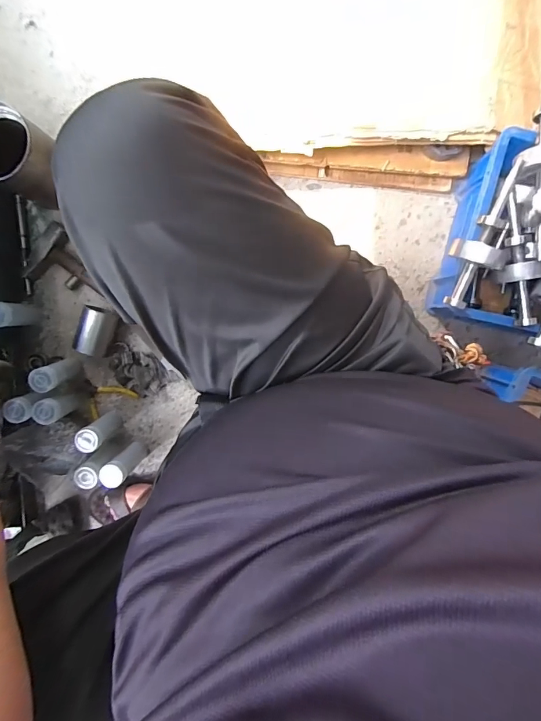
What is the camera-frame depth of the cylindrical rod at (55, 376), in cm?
76.1
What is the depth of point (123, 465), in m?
0.750
